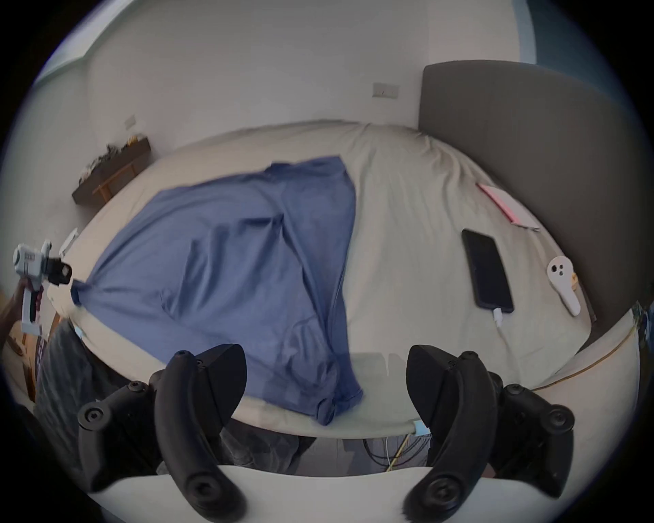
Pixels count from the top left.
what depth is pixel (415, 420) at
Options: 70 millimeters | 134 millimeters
134 millimeters
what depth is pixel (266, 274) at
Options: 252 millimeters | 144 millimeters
252 millimeters
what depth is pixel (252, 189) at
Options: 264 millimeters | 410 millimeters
410 millimeters
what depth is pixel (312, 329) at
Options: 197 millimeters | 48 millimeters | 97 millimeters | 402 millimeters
197 millimeters
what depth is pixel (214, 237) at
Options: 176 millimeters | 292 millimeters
292 millimeters
